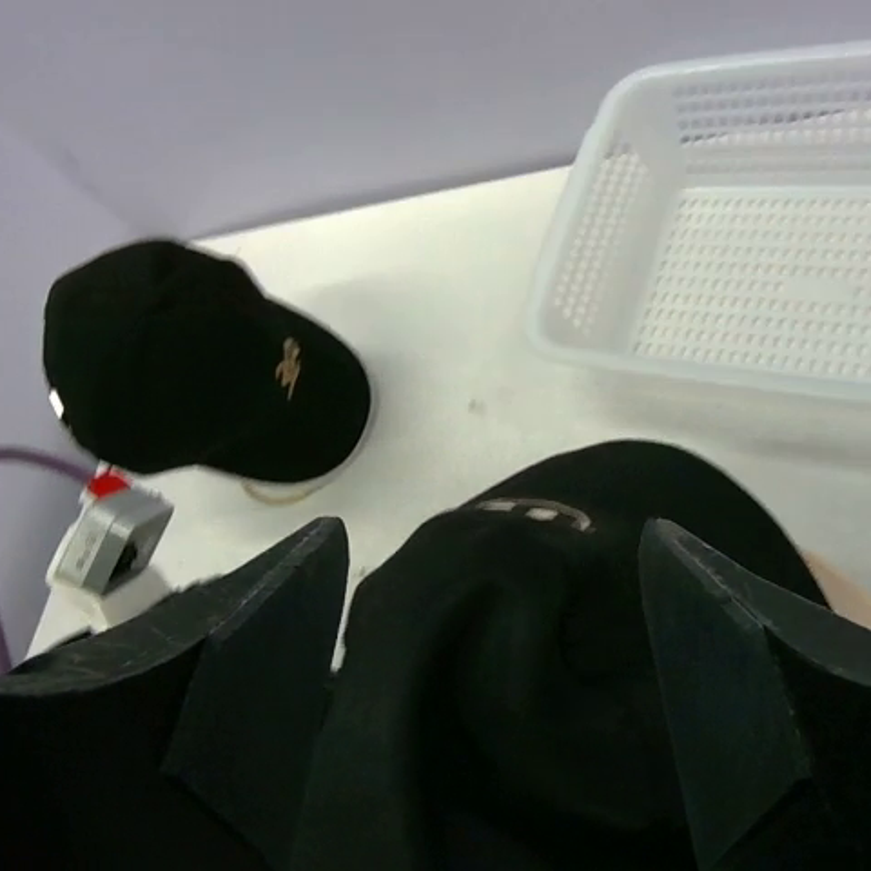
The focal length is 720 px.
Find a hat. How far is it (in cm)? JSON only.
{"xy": [176, 367], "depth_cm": 48.8}
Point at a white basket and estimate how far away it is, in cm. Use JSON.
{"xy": [842, 222], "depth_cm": 54.3}
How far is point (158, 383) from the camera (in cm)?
48.8
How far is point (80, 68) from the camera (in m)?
0.68
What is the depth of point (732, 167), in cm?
59.0
